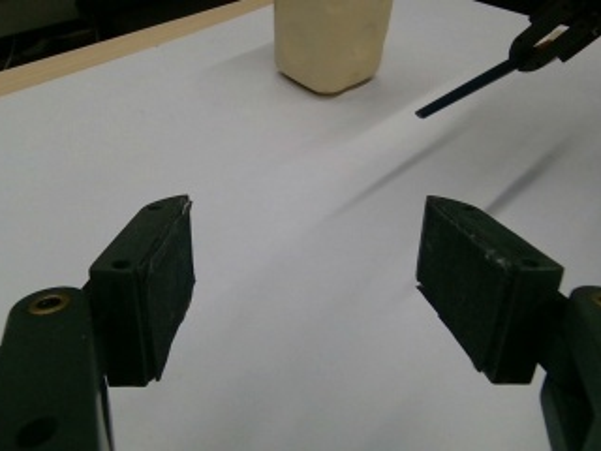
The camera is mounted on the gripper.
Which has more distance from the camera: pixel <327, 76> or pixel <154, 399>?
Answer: Pixel <327, 76> is farther.
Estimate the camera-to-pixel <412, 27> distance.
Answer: Looks like 49.0 cm.
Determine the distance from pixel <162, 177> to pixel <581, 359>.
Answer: Approximately 27.0 cm.
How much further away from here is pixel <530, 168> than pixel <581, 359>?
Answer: My estimate is 24.7 cm.
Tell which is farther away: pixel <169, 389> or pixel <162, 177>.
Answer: Pixel <162, 177> is the more distant one.
